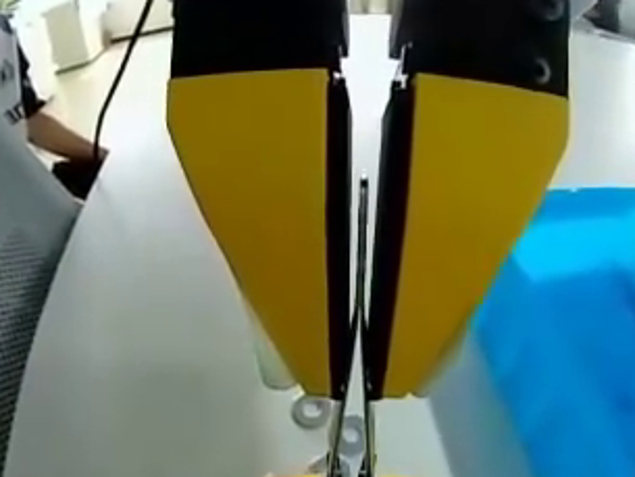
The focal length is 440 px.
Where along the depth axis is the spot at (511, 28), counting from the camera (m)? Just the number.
0.048

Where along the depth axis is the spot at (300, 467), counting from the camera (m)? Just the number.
0.141

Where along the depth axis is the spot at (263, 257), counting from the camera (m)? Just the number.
0.057

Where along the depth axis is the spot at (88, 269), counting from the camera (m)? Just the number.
0.228

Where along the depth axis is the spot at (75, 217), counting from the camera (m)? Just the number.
0.278

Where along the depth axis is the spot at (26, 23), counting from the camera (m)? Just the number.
2.344

